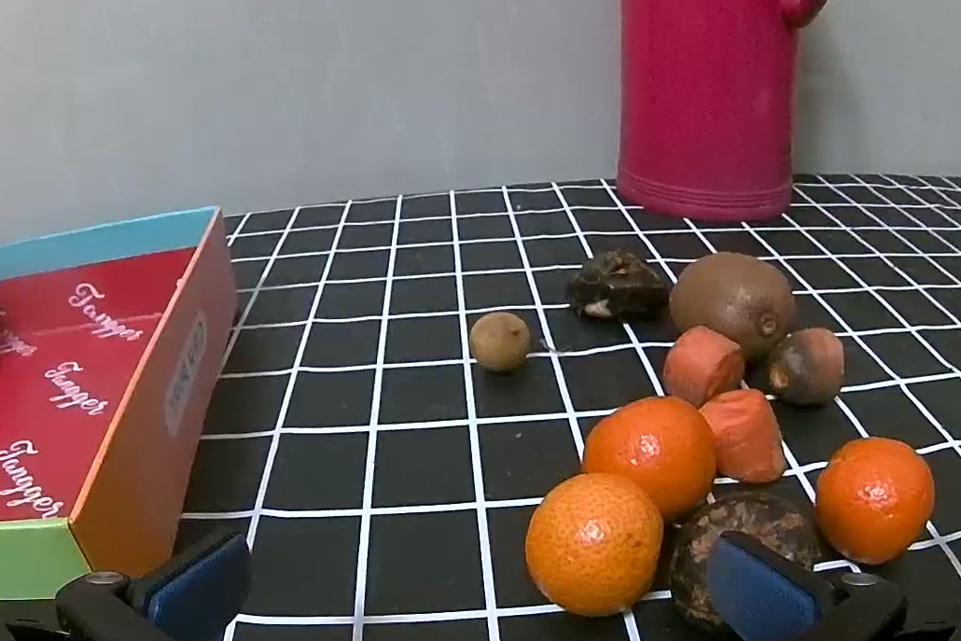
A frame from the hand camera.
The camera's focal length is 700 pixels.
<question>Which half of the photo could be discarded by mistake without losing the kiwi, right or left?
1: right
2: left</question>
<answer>2</answer>
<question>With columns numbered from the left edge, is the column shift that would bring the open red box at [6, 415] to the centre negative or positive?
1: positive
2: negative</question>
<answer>1</answer>
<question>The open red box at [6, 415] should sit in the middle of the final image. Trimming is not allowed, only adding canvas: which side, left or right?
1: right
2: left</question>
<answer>2</answer>
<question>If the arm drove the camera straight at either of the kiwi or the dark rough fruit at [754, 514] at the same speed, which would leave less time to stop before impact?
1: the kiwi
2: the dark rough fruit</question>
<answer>2</answer>
